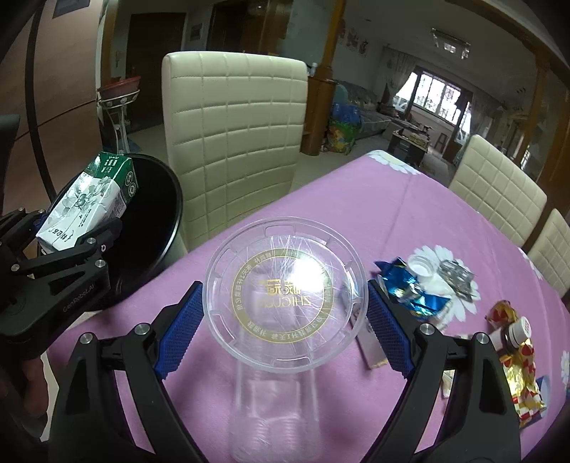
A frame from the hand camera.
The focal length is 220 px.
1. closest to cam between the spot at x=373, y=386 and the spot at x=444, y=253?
spot at x=373, y=386
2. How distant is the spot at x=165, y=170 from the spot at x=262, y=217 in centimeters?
14.4
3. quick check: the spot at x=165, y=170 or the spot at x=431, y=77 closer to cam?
spot at x=165, y=170
